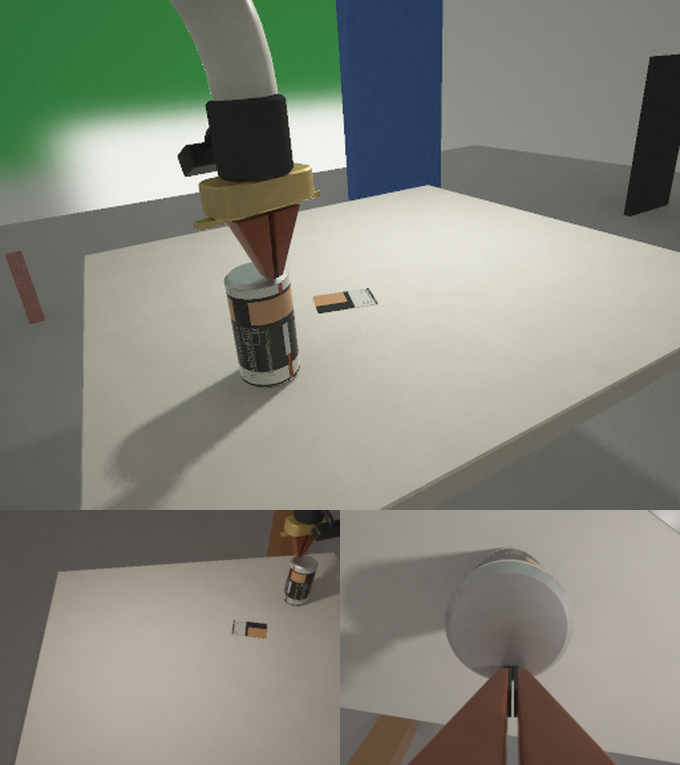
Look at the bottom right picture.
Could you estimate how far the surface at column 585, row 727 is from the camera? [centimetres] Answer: 30.4 centimetres
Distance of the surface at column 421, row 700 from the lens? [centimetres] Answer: 28.4 centimetres
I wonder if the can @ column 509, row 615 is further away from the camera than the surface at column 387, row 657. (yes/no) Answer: no
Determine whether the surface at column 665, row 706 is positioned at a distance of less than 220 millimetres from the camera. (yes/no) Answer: no
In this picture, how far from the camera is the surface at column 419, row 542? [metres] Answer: 0.204 metres
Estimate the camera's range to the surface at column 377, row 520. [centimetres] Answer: 19.6 centimetres
